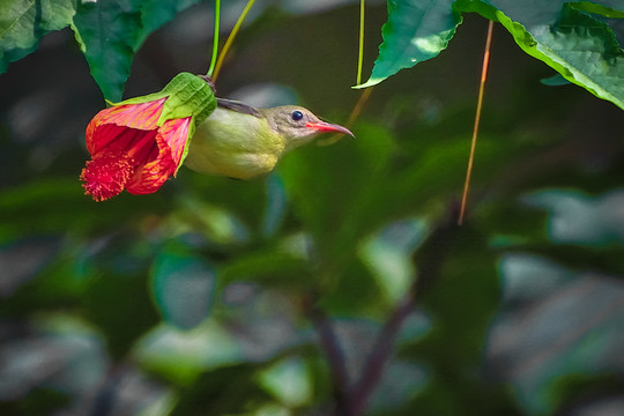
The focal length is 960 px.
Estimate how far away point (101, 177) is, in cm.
21.9
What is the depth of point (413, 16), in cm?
21.9
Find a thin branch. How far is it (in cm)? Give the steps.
Pixel: (476, 120)
Edges: (460, 224), (492, 21)
Size in the image = sqrt((492 - 460)**2 + (224 - 21)**2) = 206 px
Actual size ~ 6.2 cm
Distance = focal length * actual size / size in the image = 960 * 6.2 / 206 = 28.9 cm
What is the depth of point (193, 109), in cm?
21.9
